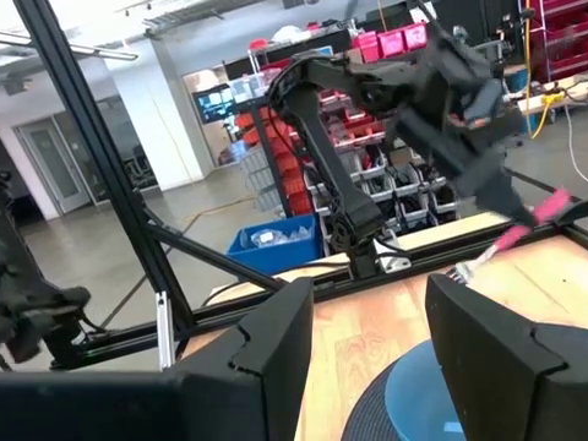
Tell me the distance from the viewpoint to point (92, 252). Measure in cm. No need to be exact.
Maybe 483 cm.

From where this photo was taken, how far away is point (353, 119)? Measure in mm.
Around 2280 mm.

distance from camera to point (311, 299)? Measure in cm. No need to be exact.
9 cm.

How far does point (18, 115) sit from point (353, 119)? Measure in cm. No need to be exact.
About 514 cm, straight-line.

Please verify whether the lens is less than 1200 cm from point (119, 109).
yep

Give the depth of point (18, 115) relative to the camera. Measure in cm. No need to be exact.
Point (18, 115) sits about 550 cm away.

